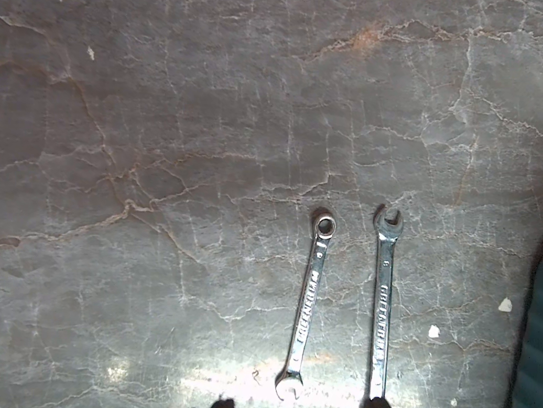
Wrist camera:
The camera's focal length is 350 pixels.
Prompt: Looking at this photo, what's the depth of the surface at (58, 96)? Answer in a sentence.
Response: The camera's distance to the surface at (58, 96) comes out to 18.8 cm.

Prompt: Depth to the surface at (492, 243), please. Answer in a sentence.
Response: The range from the camera to the surface at (492, 243) is 20.3 cm.

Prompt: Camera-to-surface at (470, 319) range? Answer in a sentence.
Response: The surface at (470, 319) appears at a camera distance of 20.3 cm.

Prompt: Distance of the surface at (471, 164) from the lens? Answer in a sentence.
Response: The camera's distance to the surface at (471, 164) comes out to 20.2 cm.

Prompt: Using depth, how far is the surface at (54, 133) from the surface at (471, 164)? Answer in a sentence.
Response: The vector from the surface at (54, 133) to the surface at (471, 164) has a length of 22.8 cm.

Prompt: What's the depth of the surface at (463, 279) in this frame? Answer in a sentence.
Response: From where the picture was taken, the surface at (463, 279) is about 20.3 cm away.

